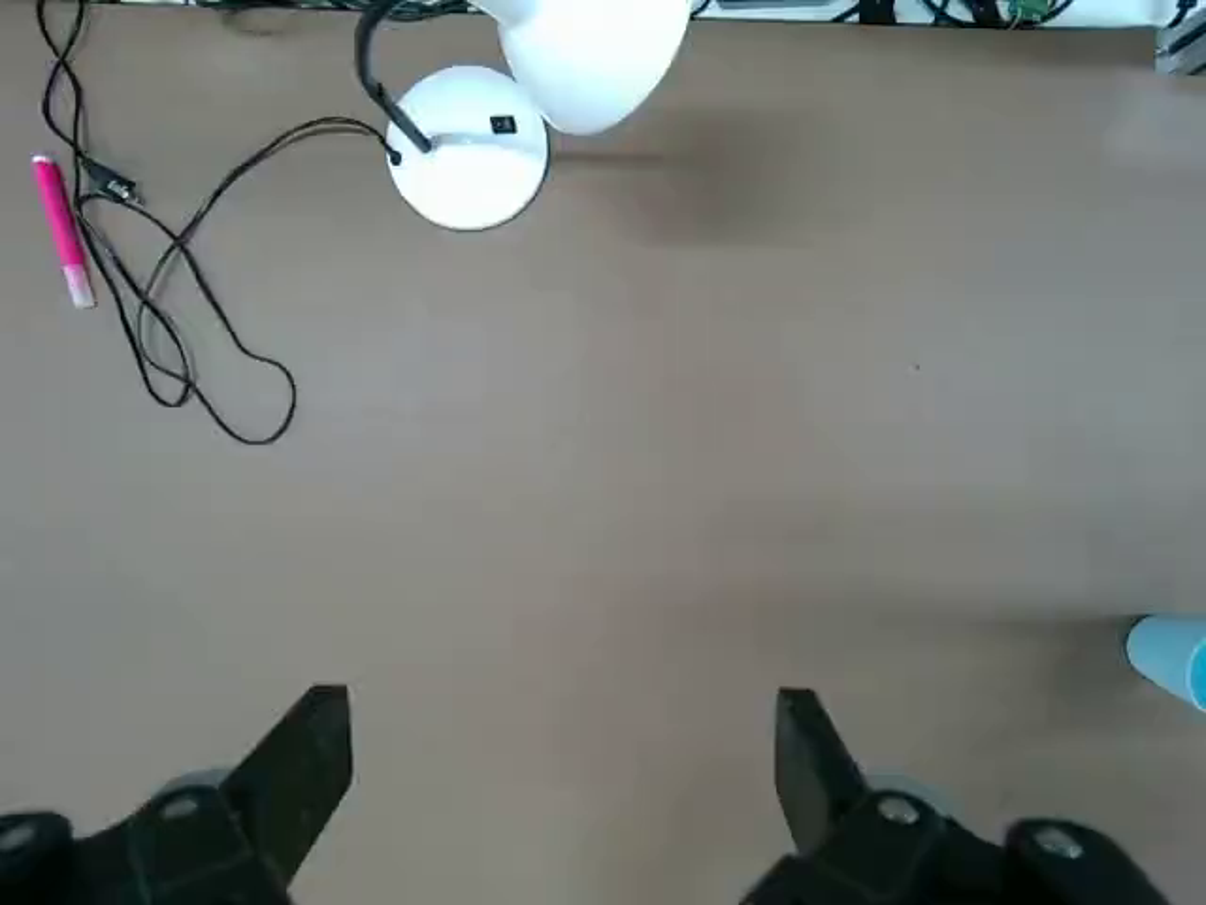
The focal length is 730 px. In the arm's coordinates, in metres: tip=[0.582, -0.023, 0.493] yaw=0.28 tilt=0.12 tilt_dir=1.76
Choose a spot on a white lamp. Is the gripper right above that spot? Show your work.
White lamp: at (588, 57)
Where the gripper would land: (600, 516)
Error right in the picture ≈ -0.001 m
Error up in the picture ≈ 0.240 m
Picture right, in the arm's axes = (cos(yaw), sin(yaw)) = (cos(0.28), sin(0.28)) = (0.961, 0.276)
Picture up, in the arm's axes = (-sin(yaw), cos(yaw)) = (-0.276, 0.961)
Move = error right · picture right + error up · picture up = -0.001 · (0.961, 0.276) + 0.240 · (-0.276, 0.961) = (-0.067, 0.230) m
Target = tip + move = (0.582, -0.023) + (-0.067, 0.230) = (0.515, 0.207) m
Length of the move = √((-0.067)² + 0.230²) = 0.240 m
Lined up (within 0.02 m)? 0.240 ≥ 0.02, so no
